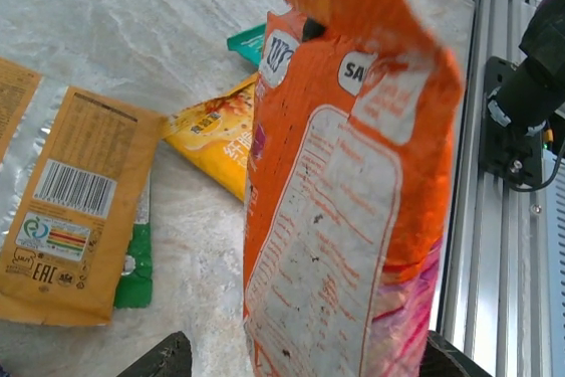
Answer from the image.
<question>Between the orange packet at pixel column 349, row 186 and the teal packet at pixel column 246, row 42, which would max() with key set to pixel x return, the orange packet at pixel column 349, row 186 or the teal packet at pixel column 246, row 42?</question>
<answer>the orange packet</answer>
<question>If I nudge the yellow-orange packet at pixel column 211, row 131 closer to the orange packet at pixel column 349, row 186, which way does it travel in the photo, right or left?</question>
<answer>right</answer>
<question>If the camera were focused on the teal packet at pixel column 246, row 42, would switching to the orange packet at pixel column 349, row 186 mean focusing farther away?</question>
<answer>no</answer>
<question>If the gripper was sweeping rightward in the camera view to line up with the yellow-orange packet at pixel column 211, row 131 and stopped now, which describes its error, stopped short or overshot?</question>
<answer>overshot</answer>
